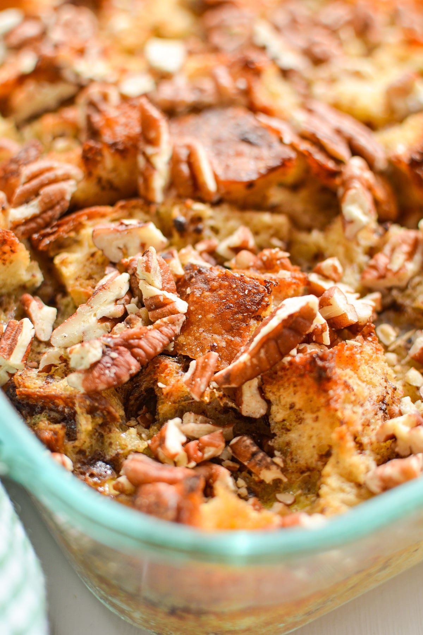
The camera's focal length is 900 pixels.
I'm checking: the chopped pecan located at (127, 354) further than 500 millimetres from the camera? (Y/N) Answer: N.
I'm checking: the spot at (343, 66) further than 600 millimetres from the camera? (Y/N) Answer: N.
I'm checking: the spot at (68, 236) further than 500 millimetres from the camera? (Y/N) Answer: N.
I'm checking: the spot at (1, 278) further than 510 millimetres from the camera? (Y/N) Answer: N.
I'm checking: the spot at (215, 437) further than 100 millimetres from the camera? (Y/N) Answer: Y.
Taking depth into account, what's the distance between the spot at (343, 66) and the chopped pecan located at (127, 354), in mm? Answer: 133 millimetres.
